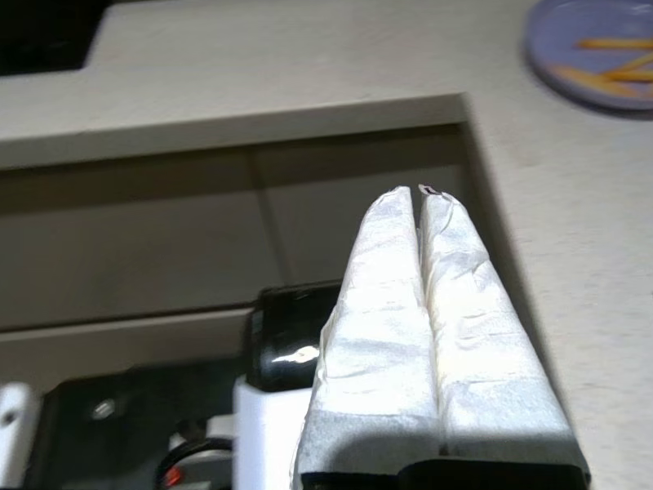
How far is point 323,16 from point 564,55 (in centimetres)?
26.8

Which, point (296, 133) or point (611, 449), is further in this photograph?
point (296, 133)

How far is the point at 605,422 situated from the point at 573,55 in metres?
0.365

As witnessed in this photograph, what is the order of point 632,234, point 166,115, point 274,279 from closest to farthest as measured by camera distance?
point 632,234, point 166,115, point 274,279

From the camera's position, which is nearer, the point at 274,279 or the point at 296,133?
the point at 296,133

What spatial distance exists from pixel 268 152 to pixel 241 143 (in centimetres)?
4.2

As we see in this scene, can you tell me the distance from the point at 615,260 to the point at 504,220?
0.280 feet

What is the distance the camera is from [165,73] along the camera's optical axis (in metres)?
0.568

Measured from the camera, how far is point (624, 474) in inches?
11.45

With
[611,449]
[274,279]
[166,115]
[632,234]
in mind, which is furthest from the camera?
[274,279]

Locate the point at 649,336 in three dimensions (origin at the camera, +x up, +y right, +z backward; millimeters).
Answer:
(-61, 215, -336)

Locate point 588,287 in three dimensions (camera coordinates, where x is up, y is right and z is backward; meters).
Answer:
(-0.030, 0.187, -0.364)

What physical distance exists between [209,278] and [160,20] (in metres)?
0.358

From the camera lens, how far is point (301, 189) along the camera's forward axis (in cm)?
63.4

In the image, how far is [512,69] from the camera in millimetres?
511

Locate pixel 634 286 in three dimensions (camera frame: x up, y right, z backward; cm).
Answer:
(-2.9, 22.0, -36.0)

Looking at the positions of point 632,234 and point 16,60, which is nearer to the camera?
point 632,234

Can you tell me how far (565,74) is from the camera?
478mm

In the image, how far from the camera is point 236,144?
1.790 ft

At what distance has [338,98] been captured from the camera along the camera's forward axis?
0.514 meters

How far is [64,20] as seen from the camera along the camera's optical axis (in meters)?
0.643

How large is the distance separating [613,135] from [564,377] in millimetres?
240

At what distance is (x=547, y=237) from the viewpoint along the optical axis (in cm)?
39.3
